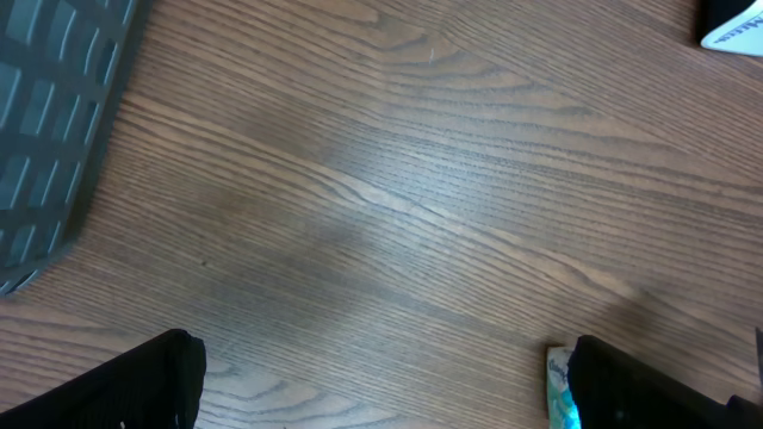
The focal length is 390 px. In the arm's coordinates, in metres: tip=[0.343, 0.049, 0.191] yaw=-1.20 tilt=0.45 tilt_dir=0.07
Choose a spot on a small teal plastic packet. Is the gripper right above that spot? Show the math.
Small teal plastic packet: at (563, 409)
Going straight down, the gripper lands at: (344, 253)
Error right in the picture ≈ 0.164 m
Error up in the picture ≈ -0.116 m
Picture right, in the arm's axes = (cos(yaw), sin(yaw)) = (cos(-1.20), sin(-1.20)) = (0.362, -0.932)
Picture up, in the arm's axes = (-sin(yaw), cos(yaw)) = (0.932, 0.362)
Move = error right × picture right + error up × picture up = 0.164 × (0.362, -0.932) + (-0.116) × (0.932, 0.362) = (-0.049, -0.195) m
Goal = tip + move = (0.343, 0.049) + (-0.049, -0.195) = (0.294, -0.146) m
Distance to move = √((-0.049)² + (-0.195)²) = 0.201 m
Lined up (within 0.02 m)? 0.201 ≥ 0.02, so no
